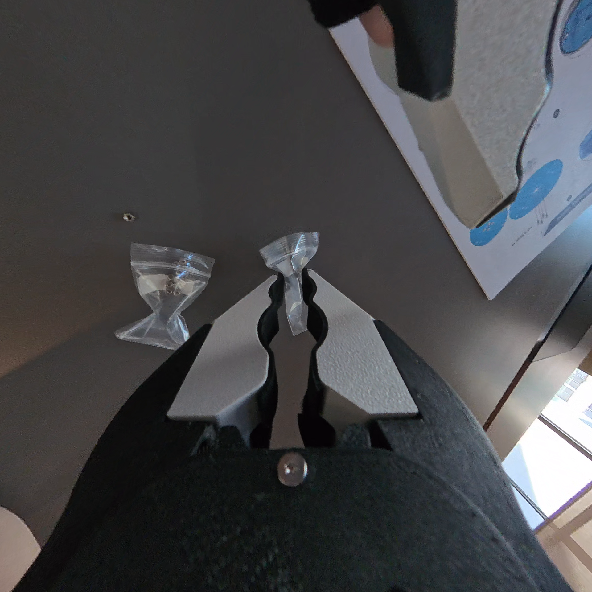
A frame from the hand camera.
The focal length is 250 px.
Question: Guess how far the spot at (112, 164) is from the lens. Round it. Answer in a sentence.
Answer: It's about 11 cm away.

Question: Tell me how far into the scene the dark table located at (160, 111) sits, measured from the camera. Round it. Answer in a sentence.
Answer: It's 11 cm away.

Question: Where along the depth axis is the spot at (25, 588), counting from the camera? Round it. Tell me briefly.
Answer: Approximately 4 cm.

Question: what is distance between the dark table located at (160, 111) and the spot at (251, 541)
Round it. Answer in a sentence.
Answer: The distance is about 15 cm.

